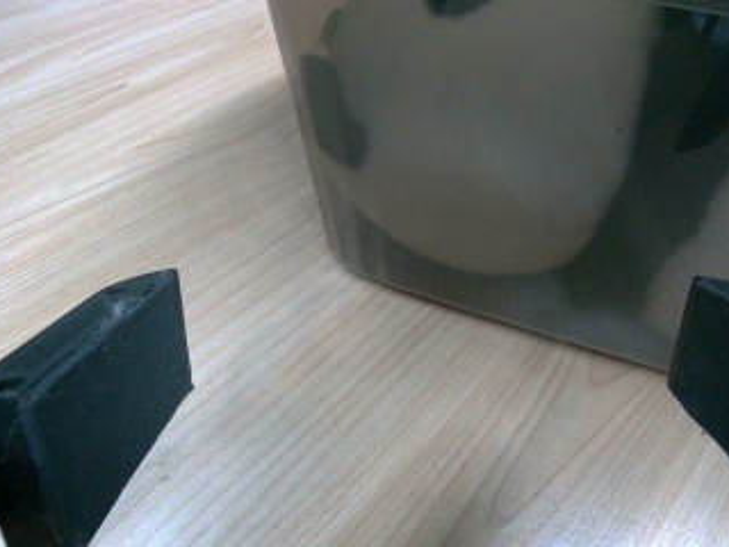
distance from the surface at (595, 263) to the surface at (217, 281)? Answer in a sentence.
Taking depth into account, the surface at (595, 263) and the surface at (217, 281) are 13.5 centimetres apart.
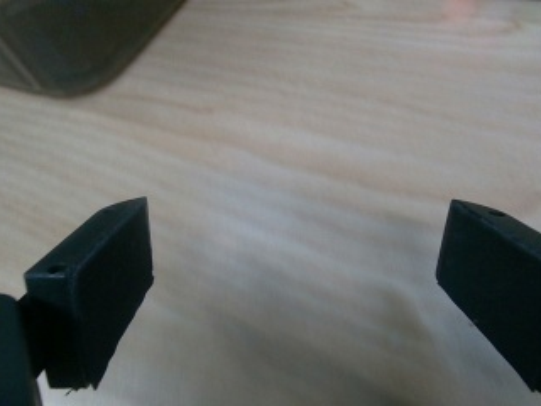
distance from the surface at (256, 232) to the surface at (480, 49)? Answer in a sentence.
Taking depth into account, the surface at (256, 232) and the surface at (480, 49) are 13.6 centimetres apart.
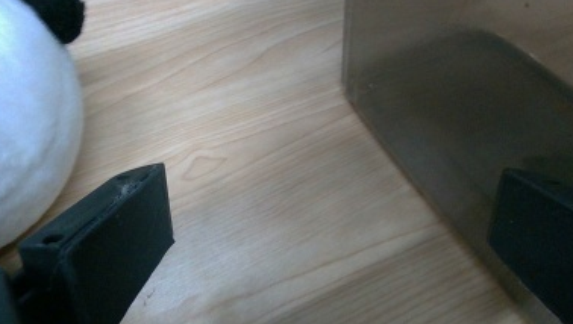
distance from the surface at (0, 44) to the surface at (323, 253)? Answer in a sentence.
Taking depth into account, the surface at (0, 44) and the surface at (323, 253) are 12.6 centimetres apart.
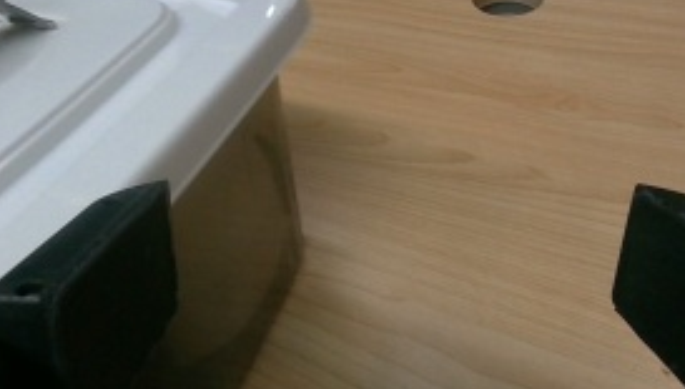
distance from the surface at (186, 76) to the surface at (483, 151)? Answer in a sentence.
Taking depth into account, the surface at (186, 76) and the surface at (483, 151) are 19.1 centimetres apart.
